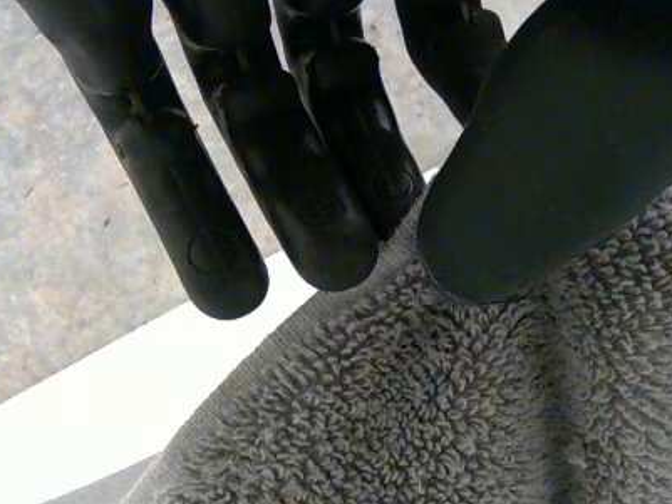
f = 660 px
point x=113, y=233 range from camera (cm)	62.7
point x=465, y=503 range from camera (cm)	14.3
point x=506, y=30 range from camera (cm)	70.2
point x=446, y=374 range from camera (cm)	14.1
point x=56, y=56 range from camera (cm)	59.1
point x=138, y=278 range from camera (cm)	64.0
